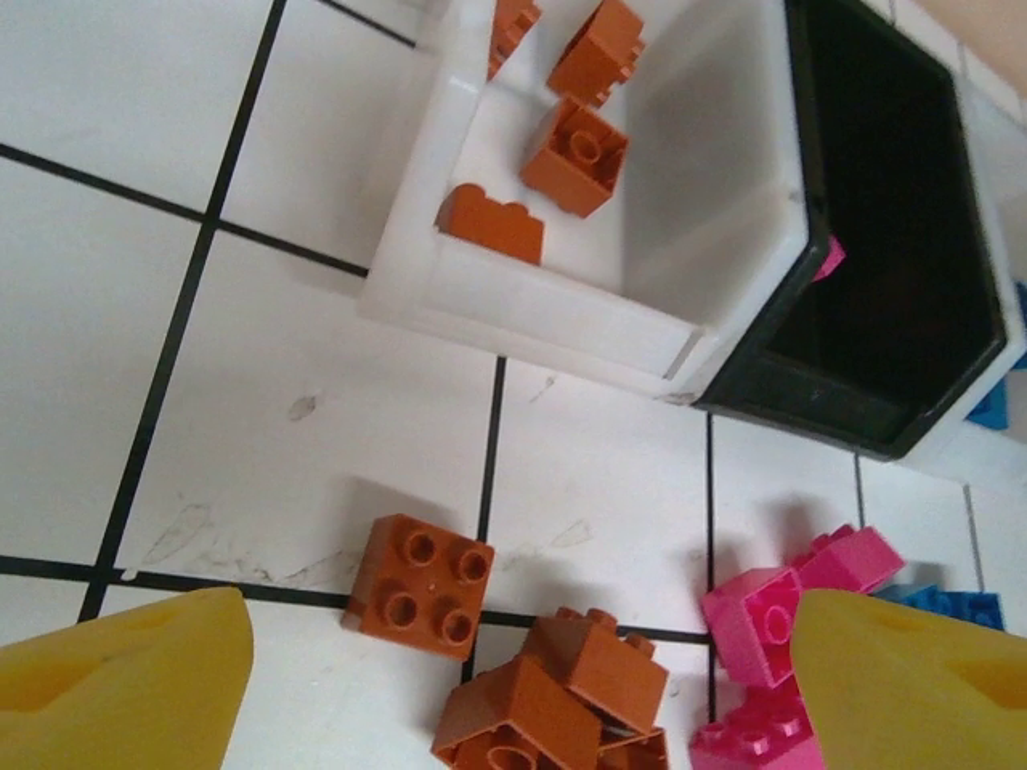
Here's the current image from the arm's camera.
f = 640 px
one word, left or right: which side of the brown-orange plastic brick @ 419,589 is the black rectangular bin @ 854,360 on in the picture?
Right.
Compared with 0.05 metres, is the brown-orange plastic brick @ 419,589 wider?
Nope.
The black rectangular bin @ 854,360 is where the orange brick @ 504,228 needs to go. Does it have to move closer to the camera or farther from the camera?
Farther.
